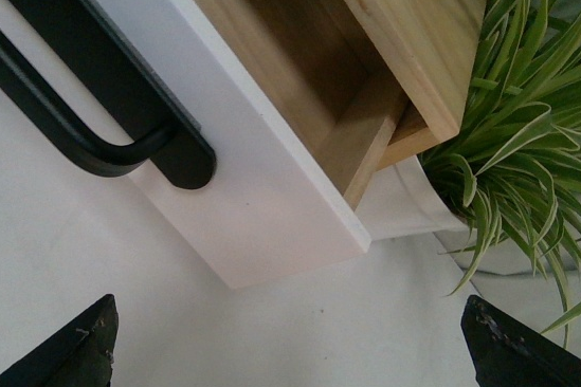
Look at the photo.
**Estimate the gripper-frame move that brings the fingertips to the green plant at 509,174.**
You'd move 21.2cm right, 8.0cm down and 24.7cm forward.

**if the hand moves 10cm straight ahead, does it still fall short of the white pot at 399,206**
yes

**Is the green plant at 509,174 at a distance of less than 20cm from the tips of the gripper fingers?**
no

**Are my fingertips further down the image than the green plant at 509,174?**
Yes.

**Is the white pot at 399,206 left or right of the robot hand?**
From what I can see, right.

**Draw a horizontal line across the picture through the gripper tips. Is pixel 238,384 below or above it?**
In the picture, pixel 238,384 is below the gripper tips.

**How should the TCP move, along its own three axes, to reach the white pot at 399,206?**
You'd move 13.3cm right, 12.3cm down and 26.8cm forward.

